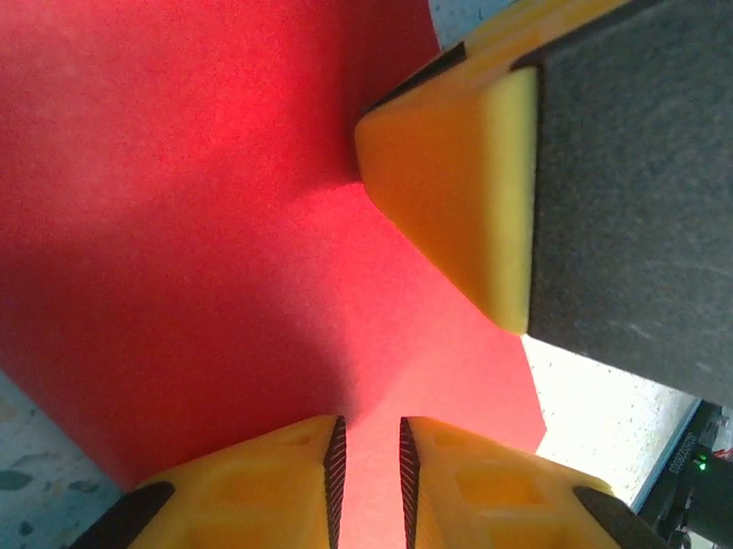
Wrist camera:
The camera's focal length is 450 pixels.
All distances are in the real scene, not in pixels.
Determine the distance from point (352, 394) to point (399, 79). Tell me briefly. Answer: Just about 6.4 centimeters.
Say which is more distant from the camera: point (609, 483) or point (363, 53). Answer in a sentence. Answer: The farther one is point (609, 483).
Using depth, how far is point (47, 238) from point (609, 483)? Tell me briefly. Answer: About 29.1 centimeters, straight-line.
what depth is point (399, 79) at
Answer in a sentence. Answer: The camera is 8.5 centimeters from point (399, 79).
